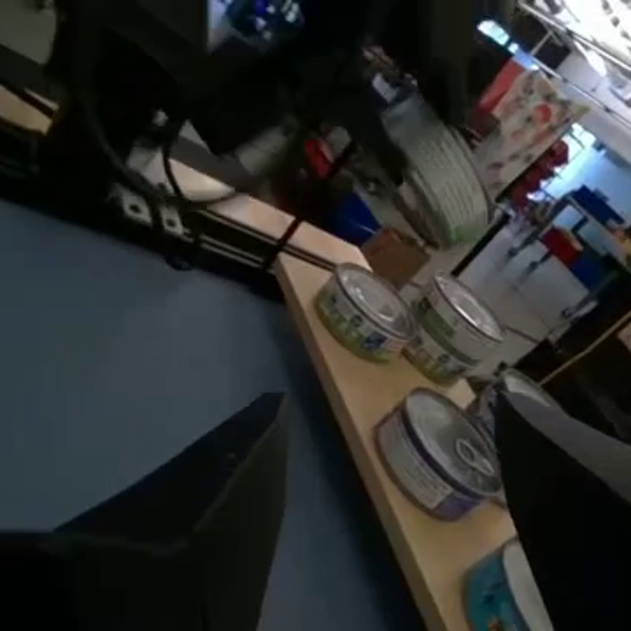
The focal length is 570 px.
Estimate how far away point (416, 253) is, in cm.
297.2
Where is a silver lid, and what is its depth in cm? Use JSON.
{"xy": [460, 449], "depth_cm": 36.8}
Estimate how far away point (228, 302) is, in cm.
46.6
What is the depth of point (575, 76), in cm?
432.7
